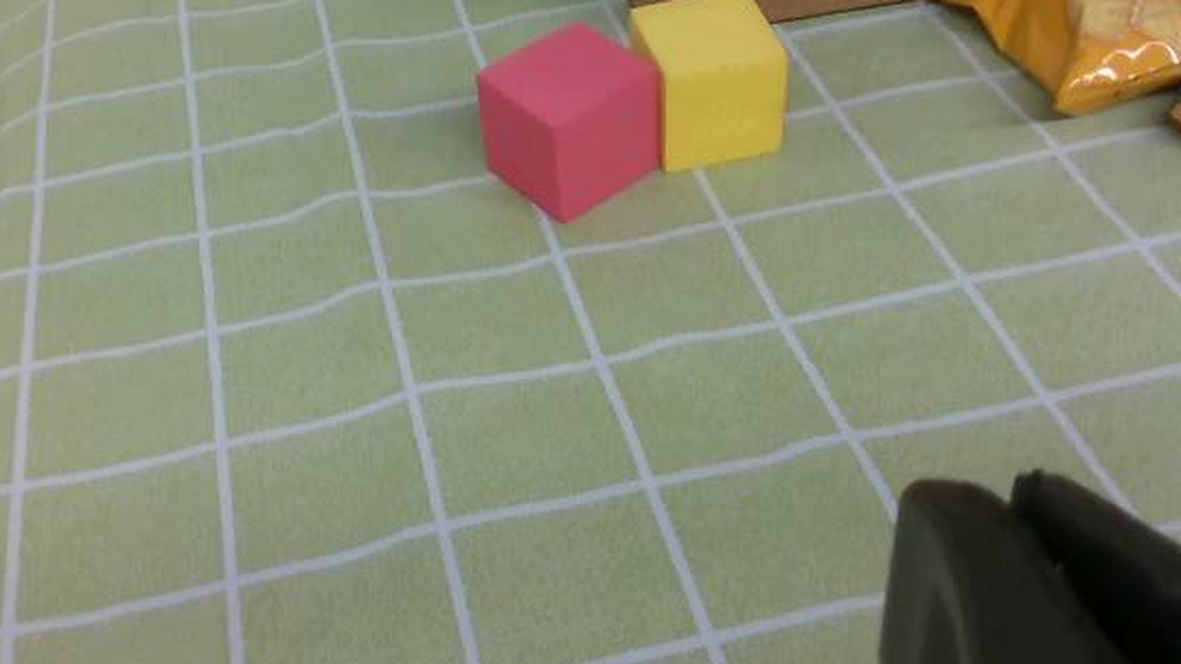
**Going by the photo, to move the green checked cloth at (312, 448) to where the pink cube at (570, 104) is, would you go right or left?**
right

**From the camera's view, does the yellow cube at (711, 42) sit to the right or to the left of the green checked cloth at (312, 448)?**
right

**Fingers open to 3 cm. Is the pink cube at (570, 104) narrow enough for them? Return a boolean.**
false

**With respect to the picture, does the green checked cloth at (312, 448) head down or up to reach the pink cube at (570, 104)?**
up

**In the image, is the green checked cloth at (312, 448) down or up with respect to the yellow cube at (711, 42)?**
down

